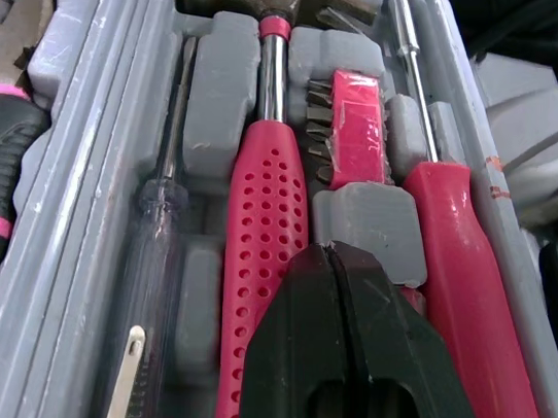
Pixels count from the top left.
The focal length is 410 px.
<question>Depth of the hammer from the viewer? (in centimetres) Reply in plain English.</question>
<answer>Looks like 10.9 centimetres.</answer>
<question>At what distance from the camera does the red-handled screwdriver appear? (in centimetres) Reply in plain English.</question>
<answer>The camera is 10.9 centimetres from the red-handled screwdriver.</answer>
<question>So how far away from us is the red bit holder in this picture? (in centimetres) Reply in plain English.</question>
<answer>It's about 12.7 centimetres away.</answer>
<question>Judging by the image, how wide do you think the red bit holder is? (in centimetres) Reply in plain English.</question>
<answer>Somewhere near 1.6 centimetres.</answer>
